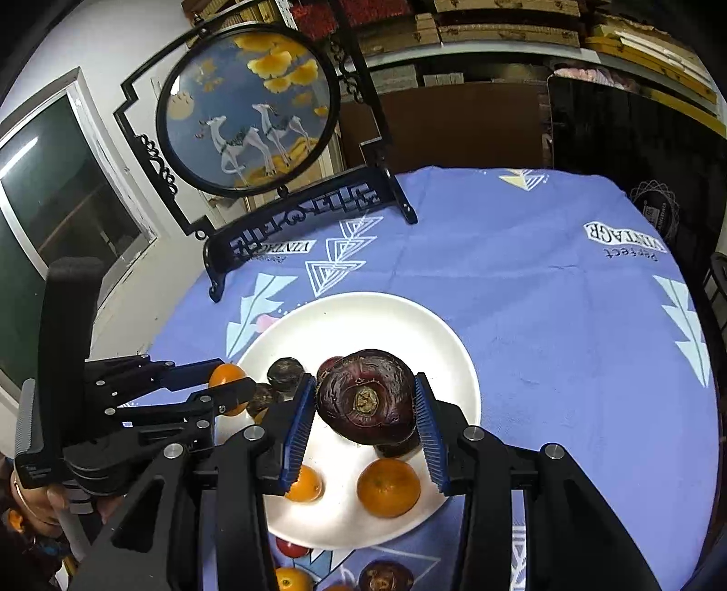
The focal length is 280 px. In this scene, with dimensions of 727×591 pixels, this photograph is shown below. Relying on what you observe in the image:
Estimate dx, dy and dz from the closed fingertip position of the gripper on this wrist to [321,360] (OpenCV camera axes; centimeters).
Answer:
(-4.8, 1.9, 16.8)

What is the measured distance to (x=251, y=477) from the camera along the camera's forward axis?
0.056 m

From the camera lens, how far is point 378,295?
0.296m

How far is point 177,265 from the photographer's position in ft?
3.773

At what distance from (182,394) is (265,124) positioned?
0.425 m

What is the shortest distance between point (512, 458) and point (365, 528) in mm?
163

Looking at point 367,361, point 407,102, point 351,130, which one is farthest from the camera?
point 351,130

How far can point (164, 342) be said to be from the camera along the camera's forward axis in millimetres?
428

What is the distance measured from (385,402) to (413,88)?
44.02 inches

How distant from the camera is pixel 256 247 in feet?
1.622

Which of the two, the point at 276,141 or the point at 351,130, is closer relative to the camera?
the point at 276,141

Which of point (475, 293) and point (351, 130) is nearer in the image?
point (475, 293)

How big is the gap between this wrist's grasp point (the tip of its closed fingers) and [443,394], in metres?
0.128

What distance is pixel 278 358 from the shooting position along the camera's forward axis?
310mm

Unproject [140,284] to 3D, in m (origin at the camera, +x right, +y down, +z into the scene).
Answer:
(-1.040, -0.114, 0.988)

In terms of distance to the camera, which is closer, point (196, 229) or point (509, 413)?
point (509, 413)

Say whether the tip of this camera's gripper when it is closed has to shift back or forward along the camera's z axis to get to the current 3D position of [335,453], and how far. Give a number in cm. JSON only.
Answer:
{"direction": "forward", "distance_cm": 9.8}

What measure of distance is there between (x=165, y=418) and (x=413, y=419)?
0.125 m

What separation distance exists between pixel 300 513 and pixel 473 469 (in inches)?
8.08

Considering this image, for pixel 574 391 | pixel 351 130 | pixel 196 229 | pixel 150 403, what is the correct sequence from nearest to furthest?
pixel 574 391 → pixel 150 403 → pixel 196 229 → pixel 351 130

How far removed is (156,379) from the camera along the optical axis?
0.154 meters

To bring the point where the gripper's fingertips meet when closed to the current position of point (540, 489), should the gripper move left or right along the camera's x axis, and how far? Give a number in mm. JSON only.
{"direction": "right", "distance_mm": 46}

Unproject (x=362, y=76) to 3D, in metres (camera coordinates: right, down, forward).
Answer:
(-0.004, -0.353, 0.315)

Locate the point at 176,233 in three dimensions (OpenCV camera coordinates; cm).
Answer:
(-93.5, -37.8, 112.8)

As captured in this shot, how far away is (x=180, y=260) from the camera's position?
3.804 feet

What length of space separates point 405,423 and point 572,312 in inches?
9.90

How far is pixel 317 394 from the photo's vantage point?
111 millimetres
